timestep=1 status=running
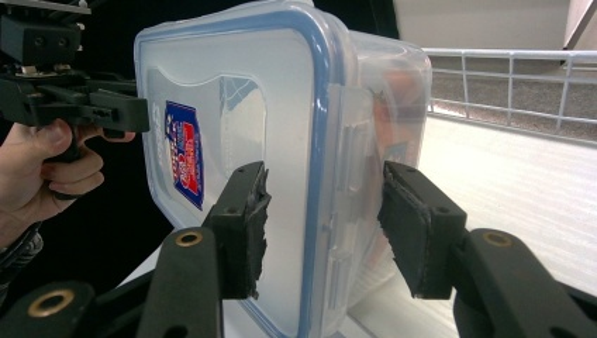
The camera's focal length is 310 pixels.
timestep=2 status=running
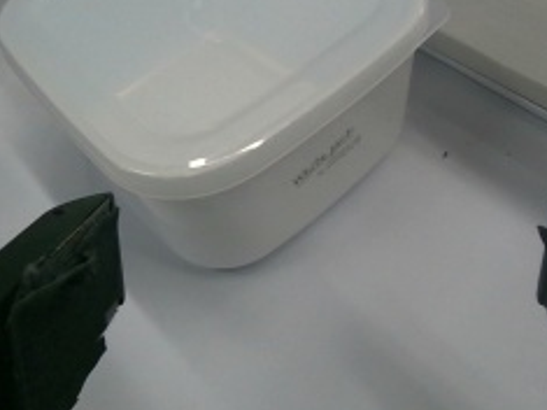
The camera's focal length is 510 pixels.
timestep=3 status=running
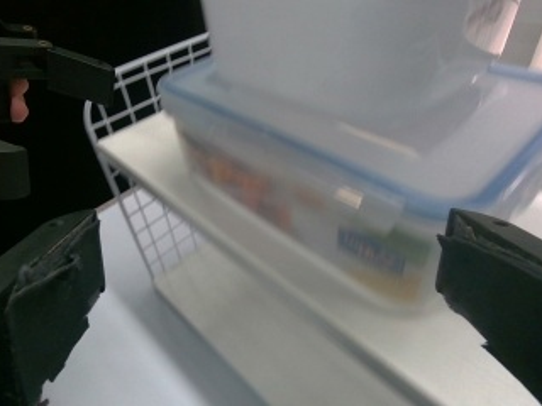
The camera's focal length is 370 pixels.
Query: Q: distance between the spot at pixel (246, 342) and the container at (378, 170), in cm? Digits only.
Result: 27.0
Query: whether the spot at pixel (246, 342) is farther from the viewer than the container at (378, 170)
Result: yes
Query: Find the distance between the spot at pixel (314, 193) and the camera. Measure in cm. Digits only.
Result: 16.5
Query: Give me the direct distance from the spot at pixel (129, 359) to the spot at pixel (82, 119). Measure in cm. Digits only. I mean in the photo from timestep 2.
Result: 7.9
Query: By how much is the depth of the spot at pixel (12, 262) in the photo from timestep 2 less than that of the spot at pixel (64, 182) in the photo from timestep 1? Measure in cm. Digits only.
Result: 18.6
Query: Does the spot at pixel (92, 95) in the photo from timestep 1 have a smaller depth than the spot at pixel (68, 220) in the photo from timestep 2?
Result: no
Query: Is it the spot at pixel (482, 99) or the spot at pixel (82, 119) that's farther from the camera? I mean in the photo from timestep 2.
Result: spot at pixel (482, 99)
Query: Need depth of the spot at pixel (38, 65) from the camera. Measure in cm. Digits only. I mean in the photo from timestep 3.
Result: 19.6
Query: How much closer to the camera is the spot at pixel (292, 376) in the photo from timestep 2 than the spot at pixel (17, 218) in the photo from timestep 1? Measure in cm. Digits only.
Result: 11.4
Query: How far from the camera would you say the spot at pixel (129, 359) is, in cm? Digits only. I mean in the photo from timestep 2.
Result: 16.8
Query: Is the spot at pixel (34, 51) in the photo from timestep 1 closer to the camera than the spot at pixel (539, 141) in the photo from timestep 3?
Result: no
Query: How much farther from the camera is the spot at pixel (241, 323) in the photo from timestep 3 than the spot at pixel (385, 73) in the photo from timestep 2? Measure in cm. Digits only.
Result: 23.2
